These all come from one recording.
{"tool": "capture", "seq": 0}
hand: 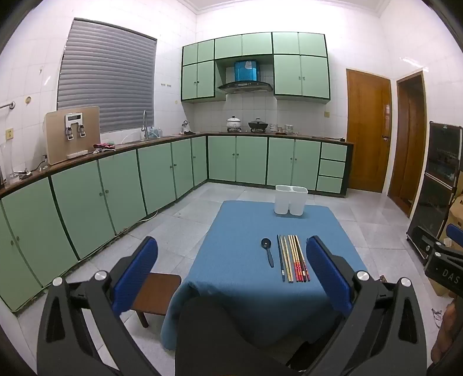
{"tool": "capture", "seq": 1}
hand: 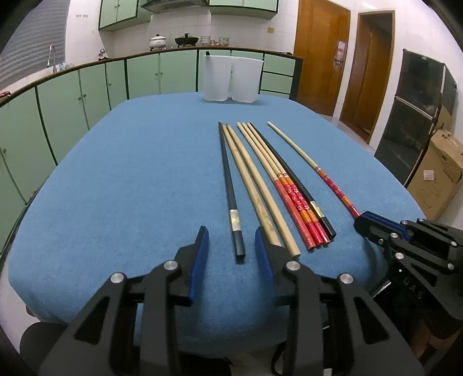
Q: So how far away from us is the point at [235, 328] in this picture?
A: ~0.08 meters
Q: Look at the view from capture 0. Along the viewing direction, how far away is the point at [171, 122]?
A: ~2.64 meters
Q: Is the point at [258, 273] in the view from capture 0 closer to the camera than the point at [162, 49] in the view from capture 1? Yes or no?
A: yes
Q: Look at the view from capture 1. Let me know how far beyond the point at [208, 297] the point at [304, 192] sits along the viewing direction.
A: ~0.07 meters
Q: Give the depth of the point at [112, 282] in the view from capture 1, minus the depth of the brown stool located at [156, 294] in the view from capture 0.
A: -0.60 meters
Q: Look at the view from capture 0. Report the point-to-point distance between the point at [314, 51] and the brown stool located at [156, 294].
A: ~3.05 meters
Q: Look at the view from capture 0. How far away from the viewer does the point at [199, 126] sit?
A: ~3.27 meters
